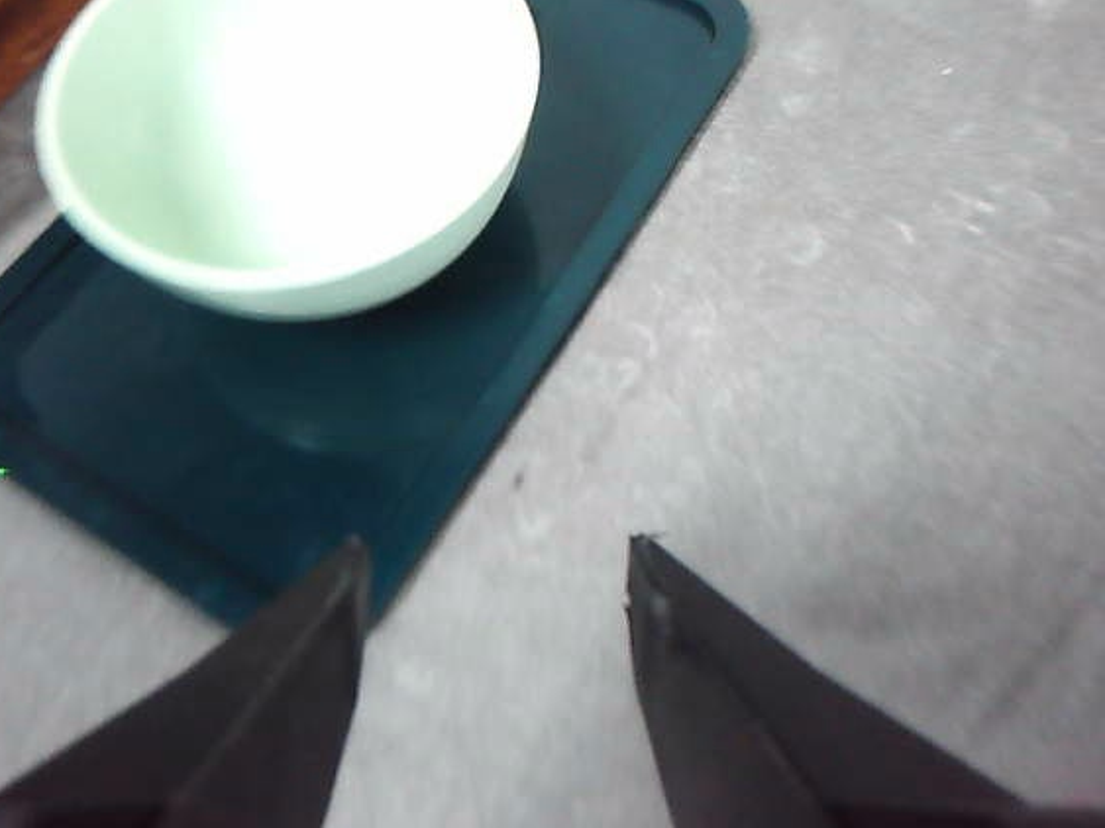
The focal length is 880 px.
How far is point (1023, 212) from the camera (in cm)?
27.9
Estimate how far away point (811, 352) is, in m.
0.262
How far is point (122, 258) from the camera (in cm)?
21.8
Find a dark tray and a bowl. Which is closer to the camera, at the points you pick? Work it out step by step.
Dark tray: at (222, 446), depth ≈ 25.6 cm
Bowl: at (283, 112), depth ≈ 28.7 cm
Comparison: 25.6 < 28.7
Closer: dark tray
